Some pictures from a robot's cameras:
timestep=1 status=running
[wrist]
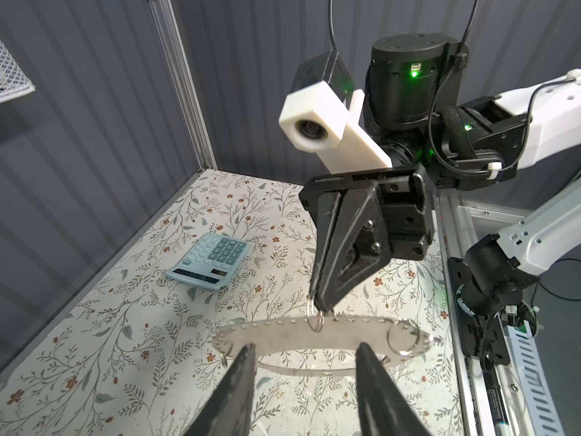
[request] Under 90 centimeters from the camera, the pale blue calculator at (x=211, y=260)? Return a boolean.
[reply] True
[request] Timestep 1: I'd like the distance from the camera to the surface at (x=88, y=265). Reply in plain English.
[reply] Roughly 55.8 centimeters.
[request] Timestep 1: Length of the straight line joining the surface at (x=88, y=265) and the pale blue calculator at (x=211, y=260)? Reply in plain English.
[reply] Roughly 27.2 centimeters in a straight line.
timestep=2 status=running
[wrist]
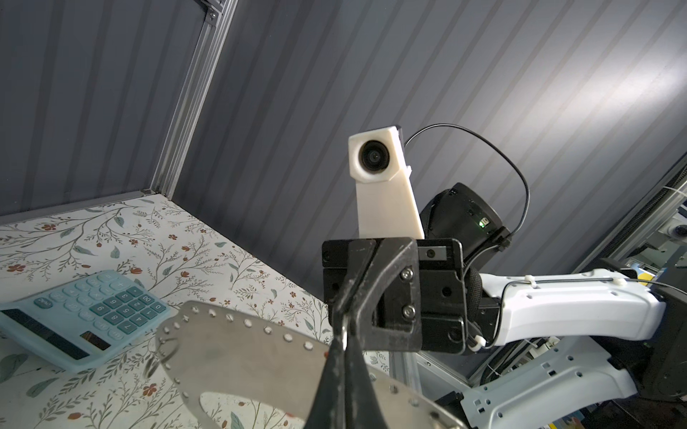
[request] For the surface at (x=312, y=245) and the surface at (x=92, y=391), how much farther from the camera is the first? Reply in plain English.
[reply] 38.0 centimeters, approximately.
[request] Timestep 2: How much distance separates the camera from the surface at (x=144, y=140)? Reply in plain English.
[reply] 55.8 centimeters.
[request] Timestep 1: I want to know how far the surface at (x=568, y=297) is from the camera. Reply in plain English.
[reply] Approximately 45.6 centimeters.
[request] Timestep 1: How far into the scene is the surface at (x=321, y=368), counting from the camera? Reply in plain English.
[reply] Looks like 40.4 centimeters.
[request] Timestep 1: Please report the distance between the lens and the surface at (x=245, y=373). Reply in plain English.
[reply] Roughly 8.1 centimeters.
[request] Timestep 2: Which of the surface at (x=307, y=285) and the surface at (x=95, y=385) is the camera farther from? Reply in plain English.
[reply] That's the surface at (x=307, y=285).
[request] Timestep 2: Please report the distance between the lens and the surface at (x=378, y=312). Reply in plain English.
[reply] Roughly 15.3 centimeters from the viewpoint.
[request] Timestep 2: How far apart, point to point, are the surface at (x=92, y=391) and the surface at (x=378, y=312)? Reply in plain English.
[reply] Close to 36.0 centimeters.
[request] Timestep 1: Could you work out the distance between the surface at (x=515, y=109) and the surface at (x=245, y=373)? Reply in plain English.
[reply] About 31.7 centimeters.
